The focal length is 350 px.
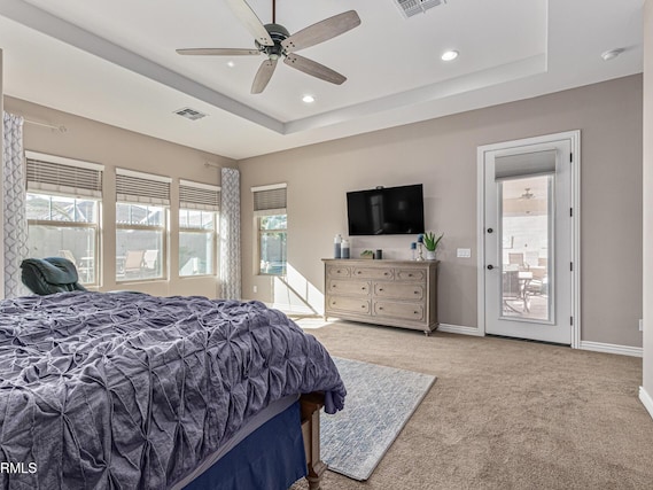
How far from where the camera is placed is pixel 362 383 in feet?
9.46

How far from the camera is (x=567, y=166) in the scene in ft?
12.7

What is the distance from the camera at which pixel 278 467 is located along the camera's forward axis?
142 centimetres

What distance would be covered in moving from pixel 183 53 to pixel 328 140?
3174 millimetres

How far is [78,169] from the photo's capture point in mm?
4473

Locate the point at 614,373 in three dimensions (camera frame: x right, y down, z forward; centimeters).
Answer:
(253, 113, 309)

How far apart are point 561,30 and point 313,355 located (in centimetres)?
322

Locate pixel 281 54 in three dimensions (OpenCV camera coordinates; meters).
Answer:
(-0.34, -1.44, 2.62)

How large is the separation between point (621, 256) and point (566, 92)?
6.12 feet

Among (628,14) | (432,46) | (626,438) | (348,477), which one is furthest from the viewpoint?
(432,46)

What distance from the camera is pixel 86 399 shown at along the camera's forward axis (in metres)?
0.85

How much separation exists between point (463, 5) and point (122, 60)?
3.06 metres

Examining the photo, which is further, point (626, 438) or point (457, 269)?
point (457, 269)

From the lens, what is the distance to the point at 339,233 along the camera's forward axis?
5499 mm

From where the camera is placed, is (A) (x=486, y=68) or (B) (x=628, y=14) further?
(A) (x=486, y=68)

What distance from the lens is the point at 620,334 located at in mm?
3625

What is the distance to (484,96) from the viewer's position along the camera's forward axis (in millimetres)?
3995

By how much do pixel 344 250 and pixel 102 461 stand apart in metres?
4.50

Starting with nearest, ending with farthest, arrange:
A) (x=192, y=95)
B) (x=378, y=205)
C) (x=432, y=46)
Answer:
(x=432, y=46)
(x=192, y=95)
(x=378, y=205)

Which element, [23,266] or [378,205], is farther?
[378,205]

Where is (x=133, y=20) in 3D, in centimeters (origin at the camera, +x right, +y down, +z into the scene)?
(-162, -189, 290)

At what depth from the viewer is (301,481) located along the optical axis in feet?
5.76

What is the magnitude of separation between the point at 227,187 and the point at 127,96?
2.60 meters
